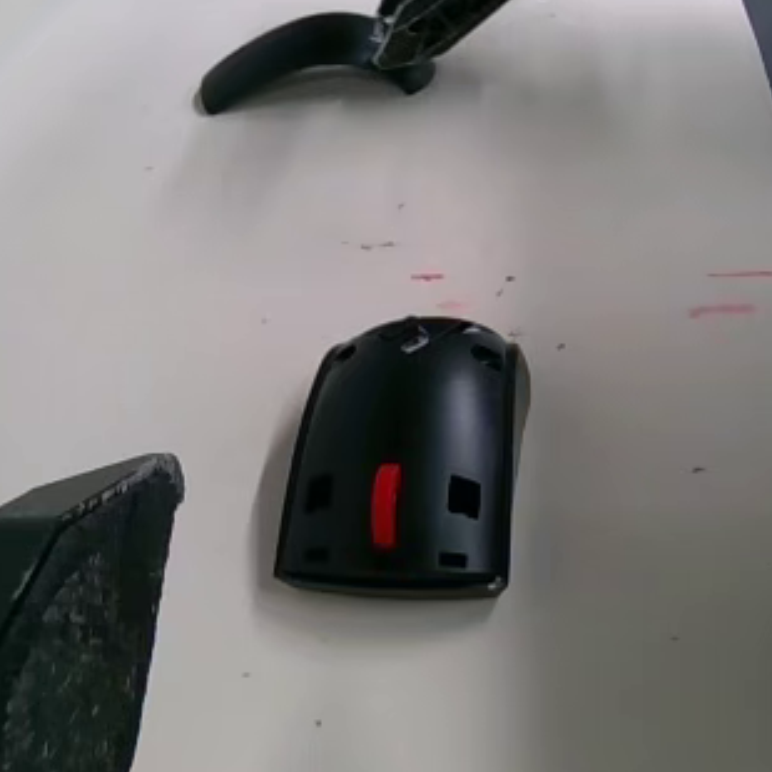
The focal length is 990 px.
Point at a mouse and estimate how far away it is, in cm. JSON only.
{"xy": [407, 447], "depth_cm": 24.0}
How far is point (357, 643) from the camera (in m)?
0.232
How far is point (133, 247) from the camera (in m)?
0.385
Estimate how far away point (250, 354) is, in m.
0.324
